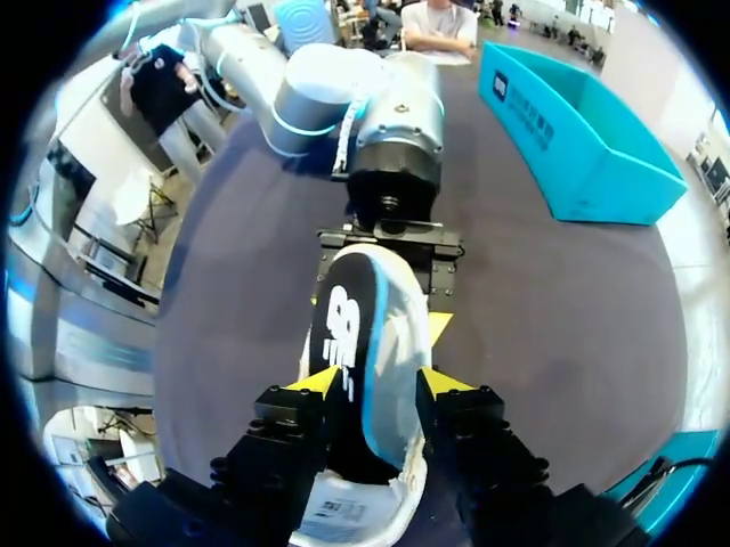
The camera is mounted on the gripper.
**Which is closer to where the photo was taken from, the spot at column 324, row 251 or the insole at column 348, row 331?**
insole at column 348, row 331

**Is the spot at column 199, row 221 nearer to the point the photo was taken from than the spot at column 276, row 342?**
No.

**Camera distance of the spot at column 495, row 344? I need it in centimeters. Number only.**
21.5

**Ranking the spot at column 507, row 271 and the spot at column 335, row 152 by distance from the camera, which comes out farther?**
spot at column 335, row 152

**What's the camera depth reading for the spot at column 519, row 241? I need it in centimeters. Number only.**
25.1

